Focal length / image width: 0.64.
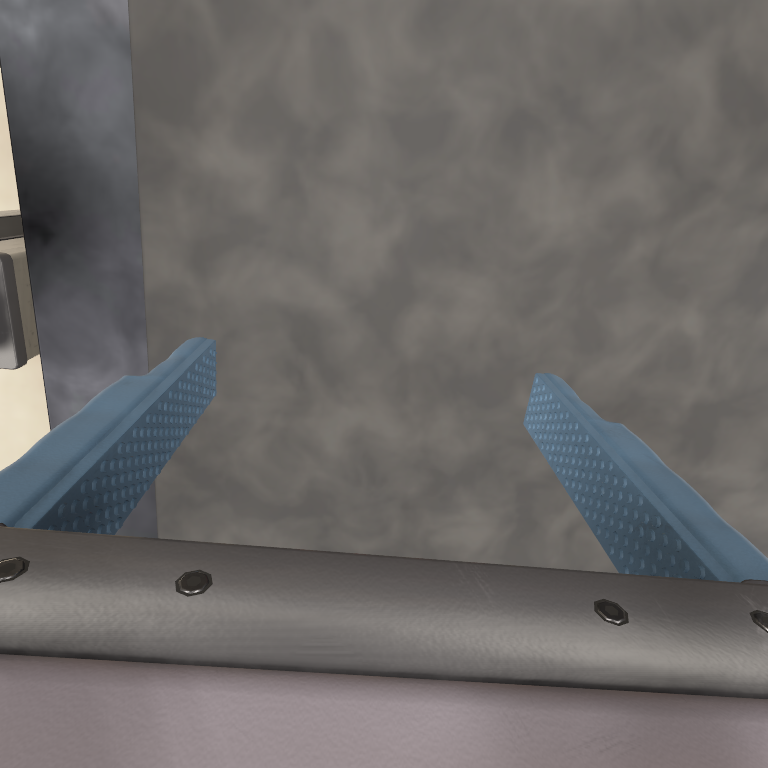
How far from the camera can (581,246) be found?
0.352 meters

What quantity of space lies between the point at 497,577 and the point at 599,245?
33.1cm

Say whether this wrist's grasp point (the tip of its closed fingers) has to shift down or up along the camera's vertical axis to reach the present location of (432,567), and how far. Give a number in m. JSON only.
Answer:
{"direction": "down", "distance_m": 0.028}

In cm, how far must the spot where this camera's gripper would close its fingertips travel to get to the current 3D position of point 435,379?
18.3

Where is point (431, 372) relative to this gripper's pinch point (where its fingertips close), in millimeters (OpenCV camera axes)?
(39, -8, 175)

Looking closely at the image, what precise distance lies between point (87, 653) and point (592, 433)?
5.55 inches

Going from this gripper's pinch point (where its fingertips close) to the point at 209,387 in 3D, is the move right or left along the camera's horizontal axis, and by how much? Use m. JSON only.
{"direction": "left", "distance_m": 0.065}

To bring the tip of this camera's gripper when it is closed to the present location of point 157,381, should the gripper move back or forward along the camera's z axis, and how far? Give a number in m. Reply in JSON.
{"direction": "back", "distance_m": 0.055}

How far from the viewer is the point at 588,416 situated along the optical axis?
0.168 m

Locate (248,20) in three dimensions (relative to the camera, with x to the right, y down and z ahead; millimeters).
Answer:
(-80, -215, 298)

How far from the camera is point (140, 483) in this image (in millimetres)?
136

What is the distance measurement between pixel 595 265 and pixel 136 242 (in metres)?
0.320

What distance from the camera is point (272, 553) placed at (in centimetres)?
7.5

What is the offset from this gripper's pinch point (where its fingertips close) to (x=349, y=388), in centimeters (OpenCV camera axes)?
(-2.3, 0.4, 17.8)

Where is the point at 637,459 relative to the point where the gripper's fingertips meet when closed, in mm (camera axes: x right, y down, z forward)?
(75, 22, -66)

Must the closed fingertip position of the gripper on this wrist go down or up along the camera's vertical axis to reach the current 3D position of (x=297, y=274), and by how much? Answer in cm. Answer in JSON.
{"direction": "up", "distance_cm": 7.6}

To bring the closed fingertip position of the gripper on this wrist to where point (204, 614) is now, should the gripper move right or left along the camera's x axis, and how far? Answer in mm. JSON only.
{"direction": "left", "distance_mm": 19}

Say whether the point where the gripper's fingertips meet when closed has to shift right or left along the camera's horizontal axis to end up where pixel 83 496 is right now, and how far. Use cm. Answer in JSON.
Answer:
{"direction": "left", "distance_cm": 6.1}

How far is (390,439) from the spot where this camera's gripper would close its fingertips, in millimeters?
201

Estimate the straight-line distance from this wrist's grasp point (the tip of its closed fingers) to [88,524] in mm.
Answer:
120
